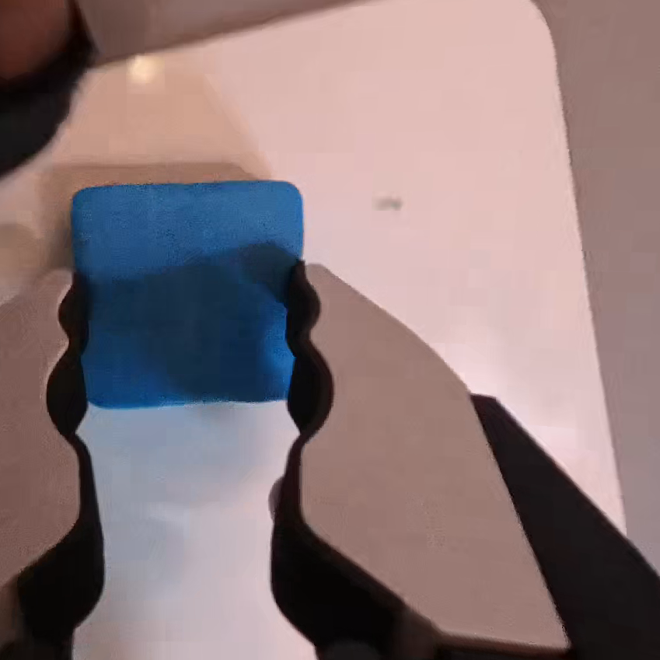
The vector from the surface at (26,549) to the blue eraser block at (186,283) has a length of 7 cm.
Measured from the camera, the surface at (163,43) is 14 cm away.
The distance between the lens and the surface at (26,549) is 6 cm.
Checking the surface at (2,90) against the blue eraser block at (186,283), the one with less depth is the surface at (2,90).
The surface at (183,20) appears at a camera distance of 14 cm.
